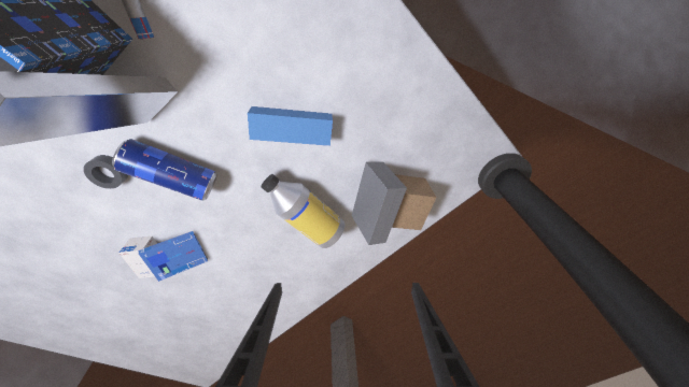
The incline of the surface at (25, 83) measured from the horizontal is 90 deg.
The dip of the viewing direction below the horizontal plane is 54 deg.
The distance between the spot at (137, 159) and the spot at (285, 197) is 22.0 centimetres.
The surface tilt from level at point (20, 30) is 90 deg.
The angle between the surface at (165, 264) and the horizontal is 25 deg.
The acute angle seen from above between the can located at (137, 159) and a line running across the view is 30 deg.
